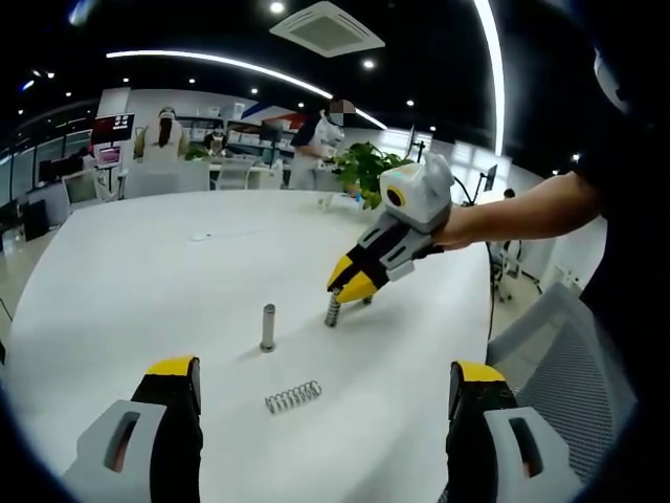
What depth does the camera see the loose spring seen at (291, 396) at (centimetres)? Answer in a sentence.
Answer: The camera is separated from the loose spring seen at (291, 396) by 17.4 centimeters.
what depth is the surface at (404, 228) at
(Unit: centimetres) Answer in a sentence.
Answer: The z-distance from the camera to the surface at (404, 228) is 26.3 centimeters.
So how far away from us is the bare metal pin seen at (269, 328) in this picture (centimetres)? Answer in a sentence.
Answer: The distance from the camera to the bare metal pin seen at (269, 328) is 20.9 centimeters.
At what distance from the camera does the surface at (288, 318) appear (centimetres)? Answer in a sentence.
Answer: The distance between the lens and the surface at (288, 318) is 28.0 centimeters.
Is the surface at (338, 385) nearer than 10 centimeters to the camera or not?
Answer: no
Could you estimate how far the surface at (464, 389) is from the camera (centimetres)? Answer in a sentence.
Answer: The distance from the camera to the surface at (464, 389) is 6.9 centimeters.
